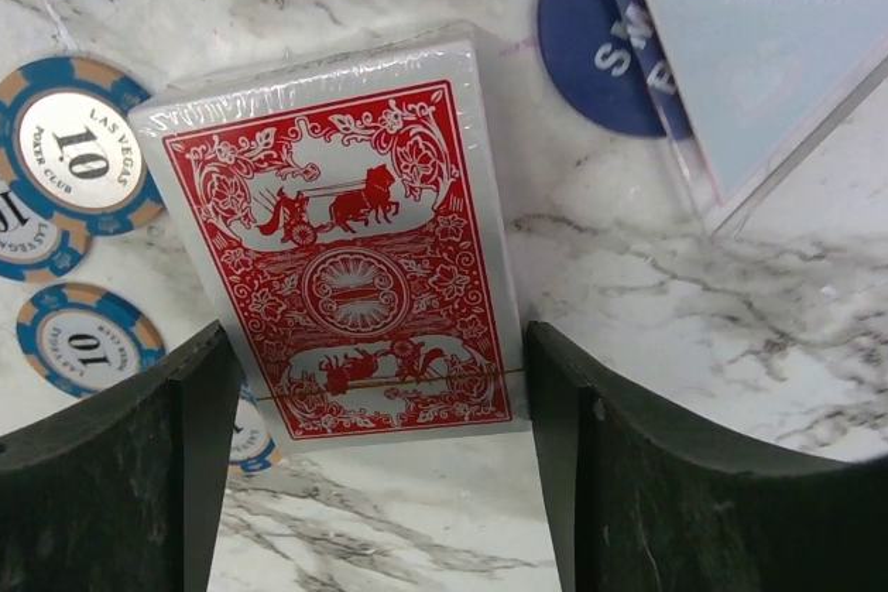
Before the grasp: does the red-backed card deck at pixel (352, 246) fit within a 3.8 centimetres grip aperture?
no
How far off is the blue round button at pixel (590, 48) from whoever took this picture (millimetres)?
115 millimetres
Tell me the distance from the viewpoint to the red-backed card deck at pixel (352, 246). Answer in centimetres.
11.9 centimetres
